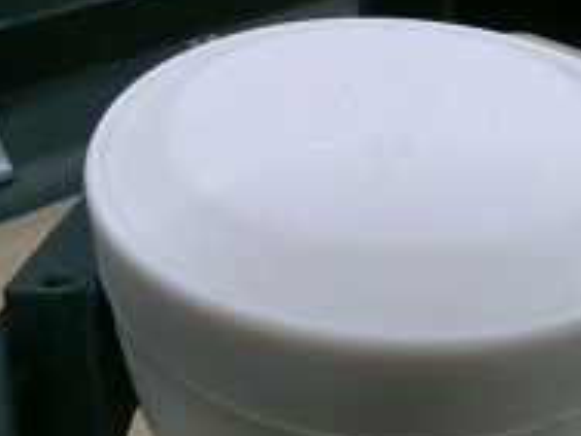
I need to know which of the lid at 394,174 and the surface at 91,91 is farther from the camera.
It would be the surface at 91,91.

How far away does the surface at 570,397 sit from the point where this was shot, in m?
0.06 m from the camera.

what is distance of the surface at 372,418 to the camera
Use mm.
I'd estimate 55 mm.

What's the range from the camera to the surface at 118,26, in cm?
It's about 15 cm away.

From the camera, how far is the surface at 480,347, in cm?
5 cm from the camera.

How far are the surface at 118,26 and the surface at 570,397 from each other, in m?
That's roughly 0.13 m.

